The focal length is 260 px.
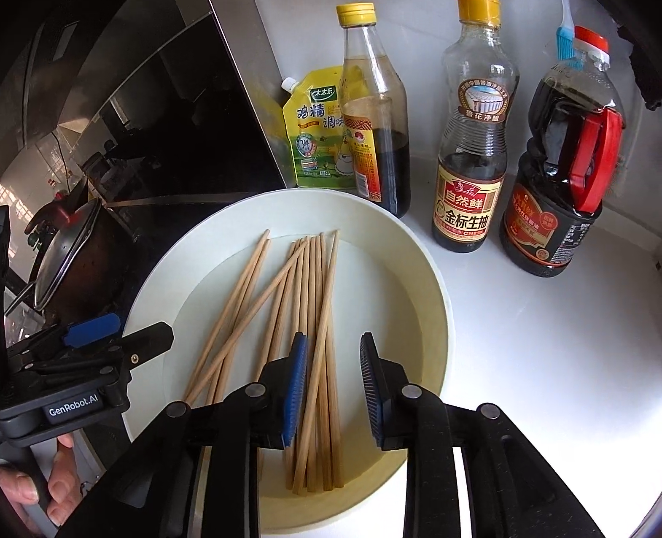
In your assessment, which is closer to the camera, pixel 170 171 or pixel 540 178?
pixel 540 178

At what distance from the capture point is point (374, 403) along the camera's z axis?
0.076m

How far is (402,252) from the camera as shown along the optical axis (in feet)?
0.665

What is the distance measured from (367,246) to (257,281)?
4.65 inches

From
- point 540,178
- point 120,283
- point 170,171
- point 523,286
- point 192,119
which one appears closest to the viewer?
point 540,178

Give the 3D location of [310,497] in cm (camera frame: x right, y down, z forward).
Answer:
(-1.6, 16.2, 13.1)

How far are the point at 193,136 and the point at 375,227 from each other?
0.315 metres

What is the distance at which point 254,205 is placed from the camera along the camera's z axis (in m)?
0.259

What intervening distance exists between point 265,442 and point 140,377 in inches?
8.61

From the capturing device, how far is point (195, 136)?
318mm

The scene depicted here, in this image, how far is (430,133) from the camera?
0.970ft

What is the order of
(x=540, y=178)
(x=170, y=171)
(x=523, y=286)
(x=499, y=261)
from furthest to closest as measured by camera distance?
(x=170, y=171)
(x=499, y=261)
(x=523, y=286)
(x=540, y=178)

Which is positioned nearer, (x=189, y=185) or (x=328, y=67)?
(x=328, y=67)

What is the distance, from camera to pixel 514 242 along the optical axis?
223 mm

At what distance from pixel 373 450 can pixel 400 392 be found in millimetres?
119

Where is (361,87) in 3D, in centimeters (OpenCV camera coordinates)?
(2.6, -15.9, 18.5)

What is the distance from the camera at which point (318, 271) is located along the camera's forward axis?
0.247m

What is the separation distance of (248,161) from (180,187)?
0.686 feet

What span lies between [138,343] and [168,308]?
6.22 inches

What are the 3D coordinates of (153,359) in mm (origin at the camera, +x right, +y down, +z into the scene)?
(-190, 93, 217)

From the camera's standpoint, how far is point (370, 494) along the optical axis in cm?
9.4

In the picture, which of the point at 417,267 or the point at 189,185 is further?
the point at 189,185

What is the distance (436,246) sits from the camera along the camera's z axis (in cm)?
27.1
